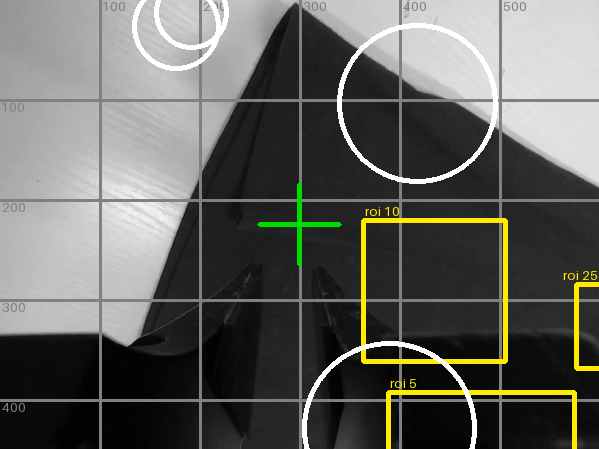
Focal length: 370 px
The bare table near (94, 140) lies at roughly 8 in from the camera.
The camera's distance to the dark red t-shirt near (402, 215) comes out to 10 in.
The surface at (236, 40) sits 8 in from the camera.
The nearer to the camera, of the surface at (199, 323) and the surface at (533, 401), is the surface at (533, 401).
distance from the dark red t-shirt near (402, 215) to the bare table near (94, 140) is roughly 8 in
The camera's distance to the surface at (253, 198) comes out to 9 in.
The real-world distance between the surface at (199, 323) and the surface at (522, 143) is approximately 10 in.
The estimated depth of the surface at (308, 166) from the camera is 9 in.
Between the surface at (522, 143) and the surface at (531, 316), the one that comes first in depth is the surface at (522, 143).
